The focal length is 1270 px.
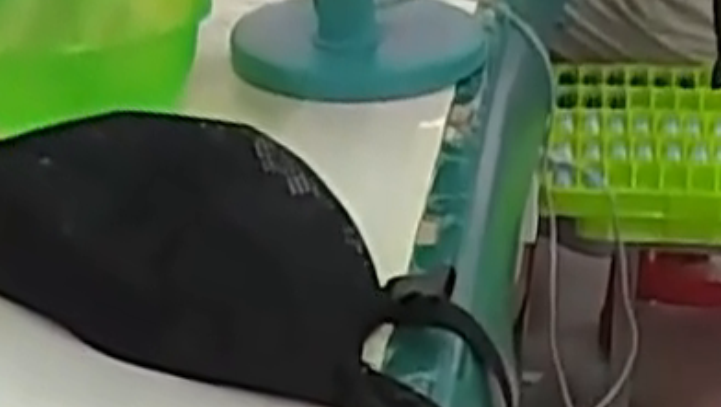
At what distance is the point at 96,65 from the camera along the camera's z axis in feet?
2.85

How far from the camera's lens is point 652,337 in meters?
1.77

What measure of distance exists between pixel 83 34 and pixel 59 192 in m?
0.36

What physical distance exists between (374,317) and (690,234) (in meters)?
0.80

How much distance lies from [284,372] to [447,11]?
0.55m

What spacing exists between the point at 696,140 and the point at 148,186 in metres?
1.00

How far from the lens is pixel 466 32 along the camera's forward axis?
3.523 ft

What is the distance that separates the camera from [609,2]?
5.980ft

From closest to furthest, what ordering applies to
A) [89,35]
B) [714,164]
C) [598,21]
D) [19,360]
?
[19,360]
[89,35]
[714,164]
[598,21]

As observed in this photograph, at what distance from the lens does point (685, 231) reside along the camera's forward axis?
53.66 inches

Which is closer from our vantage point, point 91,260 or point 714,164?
point 91,260

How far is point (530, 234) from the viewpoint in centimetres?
129.9

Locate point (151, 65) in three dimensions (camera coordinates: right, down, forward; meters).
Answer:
(-0.138, -0.092, 0.871)

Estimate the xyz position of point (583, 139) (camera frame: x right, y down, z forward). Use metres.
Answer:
(0.272, -0.079, 1.538)

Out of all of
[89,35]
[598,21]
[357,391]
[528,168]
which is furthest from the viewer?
[598,21]

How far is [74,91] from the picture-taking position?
881 mm

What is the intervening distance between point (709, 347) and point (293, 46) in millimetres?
1035

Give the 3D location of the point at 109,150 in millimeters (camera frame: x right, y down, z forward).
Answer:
(-127, -27, 665)

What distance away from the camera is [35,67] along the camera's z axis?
87.2cm

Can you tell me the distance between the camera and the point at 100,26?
39.39 inches

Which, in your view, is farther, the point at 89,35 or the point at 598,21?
the point at 598,21

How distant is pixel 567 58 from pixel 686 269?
1.249 feet

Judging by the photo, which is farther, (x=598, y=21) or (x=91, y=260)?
(x=598, y=21)
